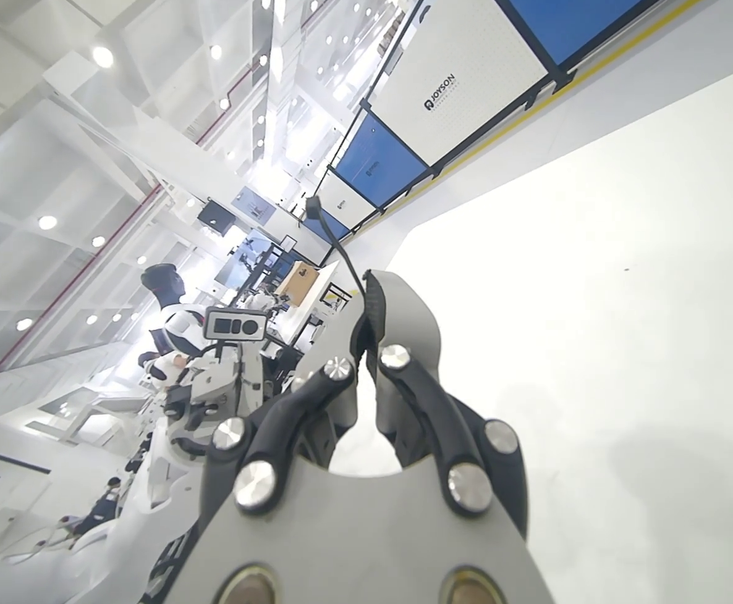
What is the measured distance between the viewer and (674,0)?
1.362 meters

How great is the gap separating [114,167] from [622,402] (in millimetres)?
5843

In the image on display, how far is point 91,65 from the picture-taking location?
2.892 m

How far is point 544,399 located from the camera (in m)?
0.230

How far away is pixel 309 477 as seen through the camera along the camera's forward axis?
63mm

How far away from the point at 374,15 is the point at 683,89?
5949 millimetres

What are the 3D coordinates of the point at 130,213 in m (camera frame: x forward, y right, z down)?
(4.888, -3.939, -1.505)

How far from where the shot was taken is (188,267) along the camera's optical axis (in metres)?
5.467

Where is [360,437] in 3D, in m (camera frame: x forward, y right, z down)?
(0.430, -0.007, 0.206)

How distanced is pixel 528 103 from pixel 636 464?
110.96 inches

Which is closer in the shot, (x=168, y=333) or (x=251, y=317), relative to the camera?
(x=251, y=317)

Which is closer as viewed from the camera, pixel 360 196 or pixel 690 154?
pixel 690 154

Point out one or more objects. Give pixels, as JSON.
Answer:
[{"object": "zip tie", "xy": [313, 207]}]

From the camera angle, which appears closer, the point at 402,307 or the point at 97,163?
the point at 402,307

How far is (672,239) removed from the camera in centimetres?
20.1

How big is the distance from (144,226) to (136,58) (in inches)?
95.63

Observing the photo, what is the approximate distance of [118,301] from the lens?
5484mm

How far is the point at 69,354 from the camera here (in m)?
5.116
